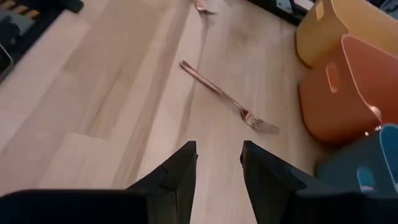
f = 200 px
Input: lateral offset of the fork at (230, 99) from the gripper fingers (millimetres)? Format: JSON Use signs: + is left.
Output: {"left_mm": -42}
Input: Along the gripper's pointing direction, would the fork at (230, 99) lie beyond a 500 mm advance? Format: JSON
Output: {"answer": false}
